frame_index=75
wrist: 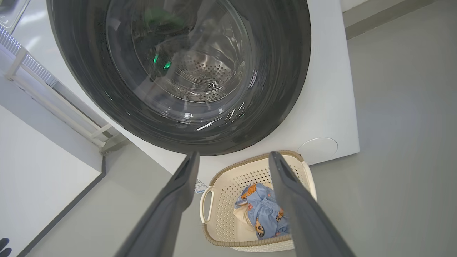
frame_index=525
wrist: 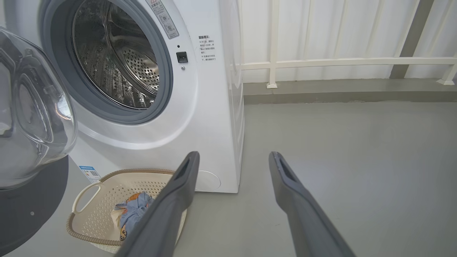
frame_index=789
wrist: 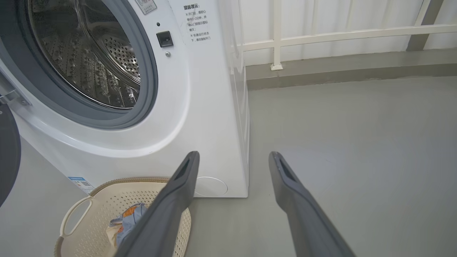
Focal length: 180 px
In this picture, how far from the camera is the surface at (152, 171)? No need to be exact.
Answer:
Approximately 466 mm.
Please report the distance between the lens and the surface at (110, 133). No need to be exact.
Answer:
The surface at (110, 133) sits about 415 mm away.
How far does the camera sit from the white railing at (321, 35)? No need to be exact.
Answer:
932 mm from the camera.
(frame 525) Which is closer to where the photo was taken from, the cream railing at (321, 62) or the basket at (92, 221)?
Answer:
That's the basket.
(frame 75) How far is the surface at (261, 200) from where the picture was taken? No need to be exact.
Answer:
Maybe 454 mm.
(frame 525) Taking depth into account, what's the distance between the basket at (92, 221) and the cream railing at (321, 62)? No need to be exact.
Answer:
It comes to 1300 mm.
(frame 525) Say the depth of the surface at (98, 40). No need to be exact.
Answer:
Its depth is about 516 mm.
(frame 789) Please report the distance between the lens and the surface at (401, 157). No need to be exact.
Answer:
I'd say 544 mm.
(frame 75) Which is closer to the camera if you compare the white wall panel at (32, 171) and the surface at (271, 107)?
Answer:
Closer: the surface at (271, 107)
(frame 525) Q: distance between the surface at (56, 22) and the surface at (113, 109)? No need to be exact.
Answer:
Looks like 230 mm.
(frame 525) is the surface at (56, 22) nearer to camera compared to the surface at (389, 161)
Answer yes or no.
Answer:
Yes
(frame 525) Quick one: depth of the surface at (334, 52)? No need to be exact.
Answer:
Looks like 1039 mm.
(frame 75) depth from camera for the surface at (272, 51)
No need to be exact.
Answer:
292 mm or so.
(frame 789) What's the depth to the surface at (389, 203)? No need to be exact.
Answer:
It's 442 mm away.
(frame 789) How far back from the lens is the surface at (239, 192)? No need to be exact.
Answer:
Close to 488 mm.
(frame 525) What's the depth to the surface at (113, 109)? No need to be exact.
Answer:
Roughly 496 mm from the viewpoint.
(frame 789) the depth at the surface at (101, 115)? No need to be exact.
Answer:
Roughly 401 mm from the viewpoint.
